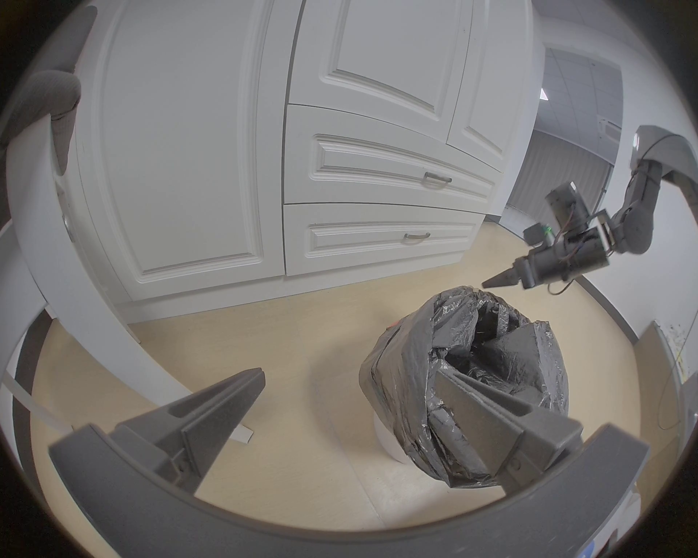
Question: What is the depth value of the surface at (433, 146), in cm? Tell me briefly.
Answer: 38.3 cm or so.

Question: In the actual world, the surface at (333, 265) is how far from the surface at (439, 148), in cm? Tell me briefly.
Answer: I'd say 41.9 cm.

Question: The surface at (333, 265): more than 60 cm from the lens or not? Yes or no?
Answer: No.

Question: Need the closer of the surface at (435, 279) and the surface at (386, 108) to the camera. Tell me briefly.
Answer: That would be the surface at (386, 108).

